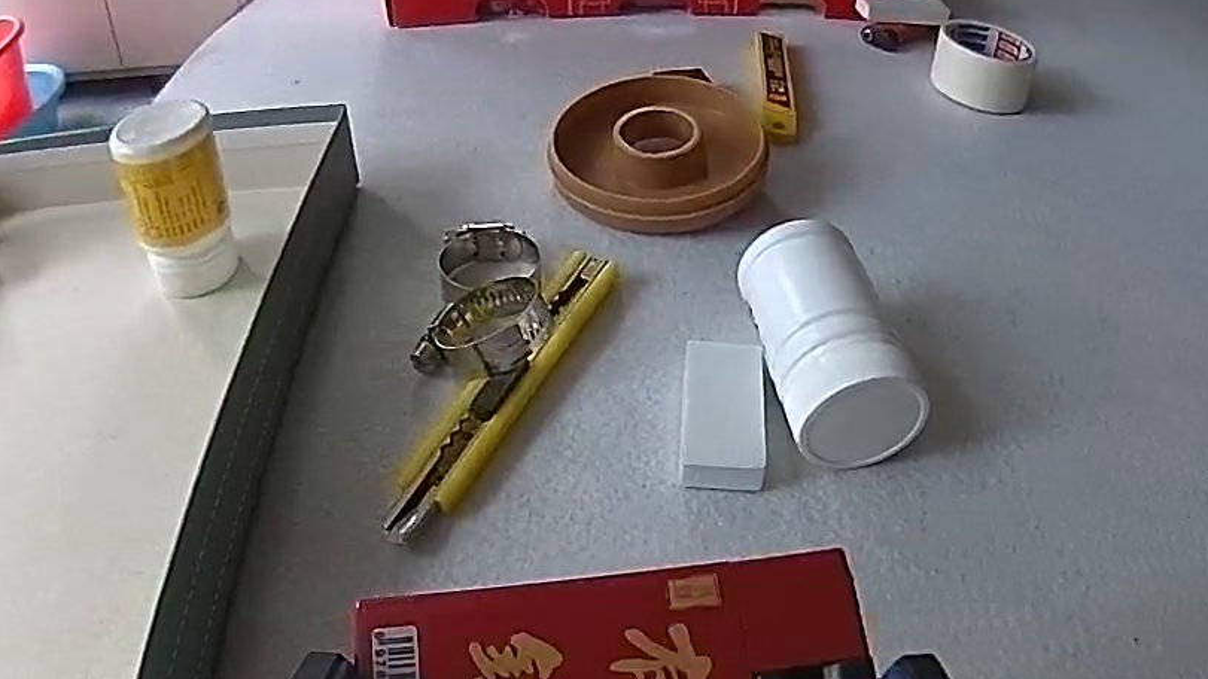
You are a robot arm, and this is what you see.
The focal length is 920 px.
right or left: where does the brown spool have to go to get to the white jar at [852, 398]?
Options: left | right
right
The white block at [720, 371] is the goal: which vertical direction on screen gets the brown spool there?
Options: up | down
down
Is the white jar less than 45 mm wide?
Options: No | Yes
Yes
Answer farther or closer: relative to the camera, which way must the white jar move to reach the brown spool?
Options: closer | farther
farther
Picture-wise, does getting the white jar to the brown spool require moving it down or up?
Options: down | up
up
